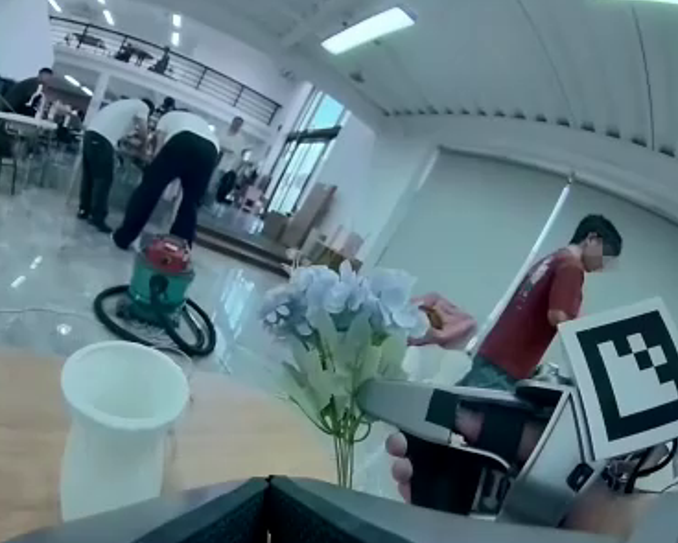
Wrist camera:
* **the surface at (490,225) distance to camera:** 116.2 in
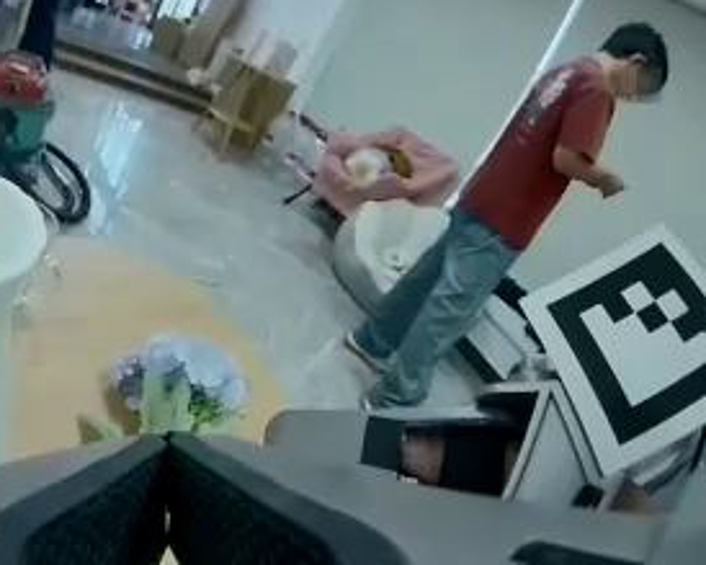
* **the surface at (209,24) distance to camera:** 141.7 in
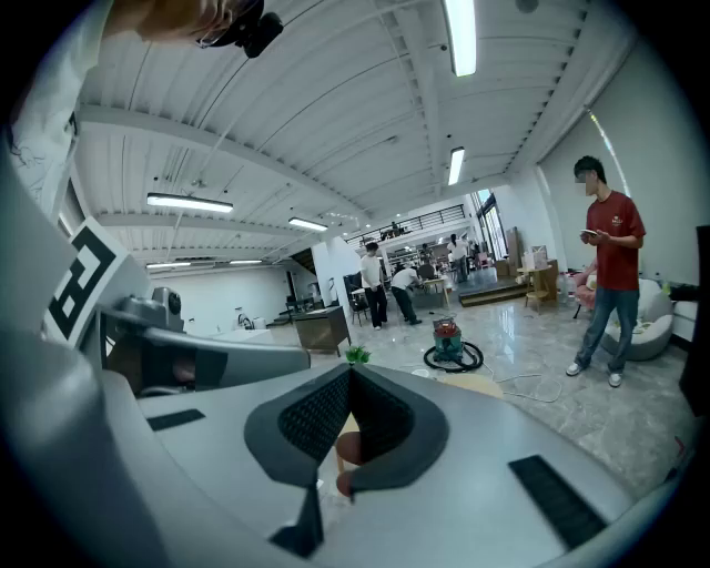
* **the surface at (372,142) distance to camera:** 71.9 in
